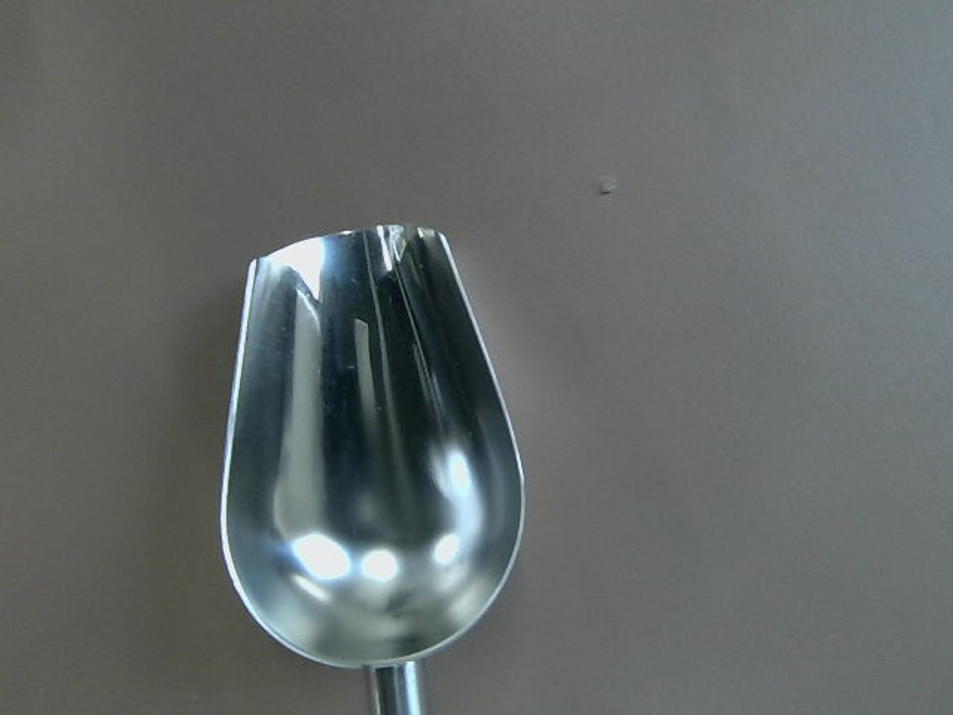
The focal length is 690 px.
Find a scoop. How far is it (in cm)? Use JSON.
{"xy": [373, 492], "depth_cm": 23.3}
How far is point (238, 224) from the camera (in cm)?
26.0
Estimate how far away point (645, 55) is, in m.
0.25
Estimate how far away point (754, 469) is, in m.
0.24
